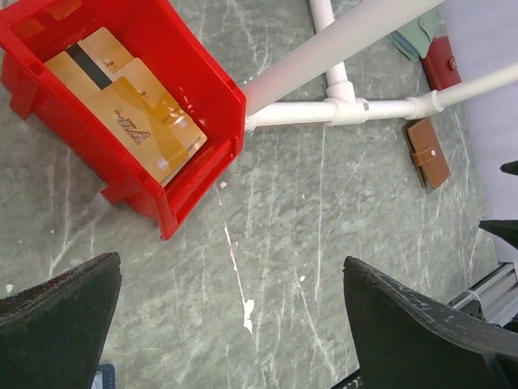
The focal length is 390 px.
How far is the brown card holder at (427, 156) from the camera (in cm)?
62.2
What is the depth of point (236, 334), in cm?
38.2
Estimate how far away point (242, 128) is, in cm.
34.3
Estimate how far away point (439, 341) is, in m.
0.076
